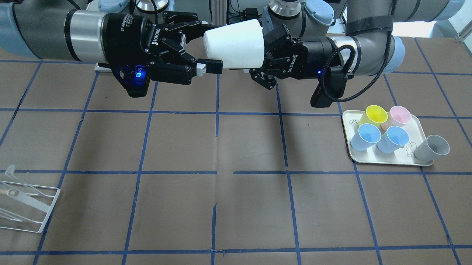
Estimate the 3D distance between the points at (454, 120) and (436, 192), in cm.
34.1
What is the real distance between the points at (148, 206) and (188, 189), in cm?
13.0
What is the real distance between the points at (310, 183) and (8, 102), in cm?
112.5
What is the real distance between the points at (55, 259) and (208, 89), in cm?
72.5
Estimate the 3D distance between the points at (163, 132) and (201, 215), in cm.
32.8
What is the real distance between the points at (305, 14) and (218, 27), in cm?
65.8
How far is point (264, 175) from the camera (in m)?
0.86
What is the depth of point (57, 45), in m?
0.37
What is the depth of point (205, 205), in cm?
79.7
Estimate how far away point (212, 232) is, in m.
0.76
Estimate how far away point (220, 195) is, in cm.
81.5
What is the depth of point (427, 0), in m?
0.47
